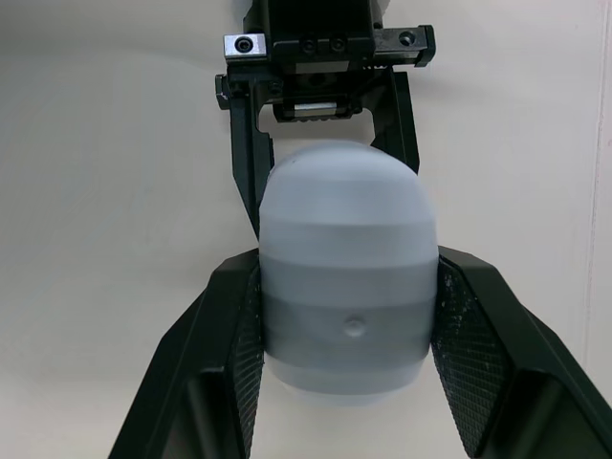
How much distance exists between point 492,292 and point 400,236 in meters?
0.020

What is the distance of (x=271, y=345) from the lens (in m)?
0.084

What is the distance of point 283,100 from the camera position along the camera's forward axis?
16.8 cm

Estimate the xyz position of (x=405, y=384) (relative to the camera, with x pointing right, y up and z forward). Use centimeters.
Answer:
(2.2, -3.6, 8.6)

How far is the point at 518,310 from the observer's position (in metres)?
0.065

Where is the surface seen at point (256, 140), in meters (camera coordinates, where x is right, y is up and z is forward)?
(-0.020, 0.035, 0.144)

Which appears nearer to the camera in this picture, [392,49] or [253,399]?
[253,399]

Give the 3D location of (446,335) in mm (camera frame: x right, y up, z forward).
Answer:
(29, -22, 79)

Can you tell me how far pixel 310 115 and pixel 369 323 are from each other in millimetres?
126

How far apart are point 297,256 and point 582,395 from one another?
53mm

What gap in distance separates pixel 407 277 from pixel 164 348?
0.049 m

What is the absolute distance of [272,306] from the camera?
82mm

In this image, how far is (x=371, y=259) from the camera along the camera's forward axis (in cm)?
7.6

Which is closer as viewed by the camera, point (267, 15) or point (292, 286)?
point (292, 286)

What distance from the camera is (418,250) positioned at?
79 millimetres

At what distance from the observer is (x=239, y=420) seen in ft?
0.209

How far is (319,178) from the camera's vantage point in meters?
0.079

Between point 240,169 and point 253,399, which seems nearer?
point 253,399

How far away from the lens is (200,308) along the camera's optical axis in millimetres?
67

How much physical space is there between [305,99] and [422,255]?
114 mm
